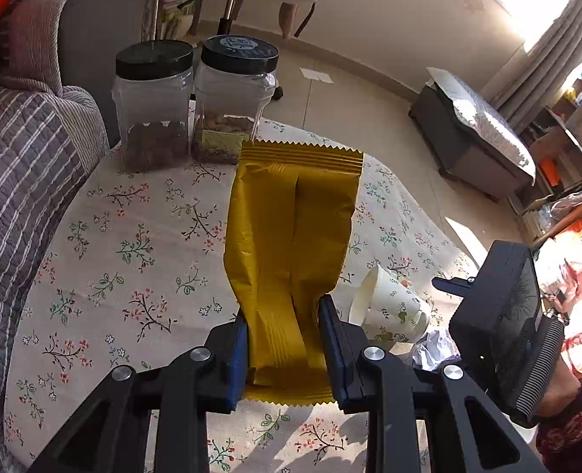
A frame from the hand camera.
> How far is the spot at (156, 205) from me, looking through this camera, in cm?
Estimated at 28.4 centimetres.
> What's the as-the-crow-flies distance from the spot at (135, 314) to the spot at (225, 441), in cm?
Around 15.0 centimetres.
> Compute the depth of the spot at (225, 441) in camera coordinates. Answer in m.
About 0.184 metres.
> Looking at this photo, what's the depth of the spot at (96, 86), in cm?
Around 24.0 centimetres.
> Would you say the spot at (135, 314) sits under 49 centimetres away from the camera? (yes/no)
yes
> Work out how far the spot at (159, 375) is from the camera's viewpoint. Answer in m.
Roughly 0.068 metres from the viewpoint.
